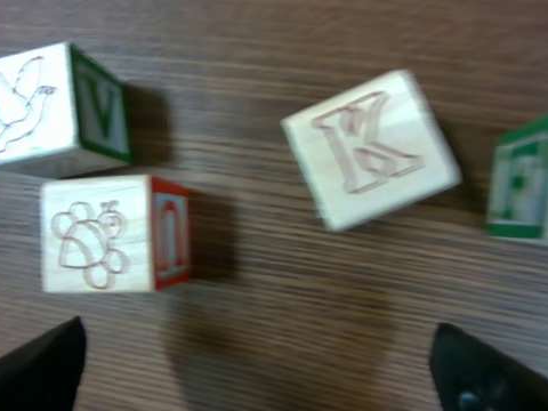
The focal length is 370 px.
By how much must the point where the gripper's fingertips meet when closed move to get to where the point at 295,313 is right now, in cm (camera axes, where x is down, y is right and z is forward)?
(-0.1, 1.1, 2.0)

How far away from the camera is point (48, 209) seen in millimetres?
92

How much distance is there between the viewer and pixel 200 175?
12.0 centimetres

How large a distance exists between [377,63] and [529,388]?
0.092 meters

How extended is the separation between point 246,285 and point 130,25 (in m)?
0.096

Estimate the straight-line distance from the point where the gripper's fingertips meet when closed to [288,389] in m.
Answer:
0.031

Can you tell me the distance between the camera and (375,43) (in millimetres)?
116

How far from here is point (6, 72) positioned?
0.095m

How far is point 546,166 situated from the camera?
0.279 feet

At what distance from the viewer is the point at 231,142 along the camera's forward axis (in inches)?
4.70

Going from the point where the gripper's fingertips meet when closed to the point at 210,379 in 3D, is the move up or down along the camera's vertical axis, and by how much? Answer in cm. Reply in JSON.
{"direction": "down", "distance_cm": 2.1}

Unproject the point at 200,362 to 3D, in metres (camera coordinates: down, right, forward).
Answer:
(0.050, -0.024, 0.117)

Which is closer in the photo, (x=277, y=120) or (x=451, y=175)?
(x=451, y=175)

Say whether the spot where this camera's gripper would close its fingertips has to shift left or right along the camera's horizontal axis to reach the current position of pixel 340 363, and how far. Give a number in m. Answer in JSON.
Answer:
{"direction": "right", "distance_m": 0.025}

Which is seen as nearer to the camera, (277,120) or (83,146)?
(83,146)

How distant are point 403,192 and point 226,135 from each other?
6.0 cm

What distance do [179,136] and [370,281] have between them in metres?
0.076

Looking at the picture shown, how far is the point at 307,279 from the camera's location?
11.5 cm

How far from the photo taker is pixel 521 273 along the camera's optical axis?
0.109m

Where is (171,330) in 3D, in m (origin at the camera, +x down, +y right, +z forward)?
(0.041, -0.033, 0.119)

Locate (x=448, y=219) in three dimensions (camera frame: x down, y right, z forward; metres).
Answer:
(0.004, 0.051, 0.112)

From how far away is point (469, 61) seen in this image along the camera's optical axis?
113mm

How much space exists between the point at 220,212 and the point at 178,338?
43 mm

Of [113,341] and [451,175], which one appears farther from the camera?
[113,341]

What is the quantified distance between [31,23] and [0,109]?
0.054 meters
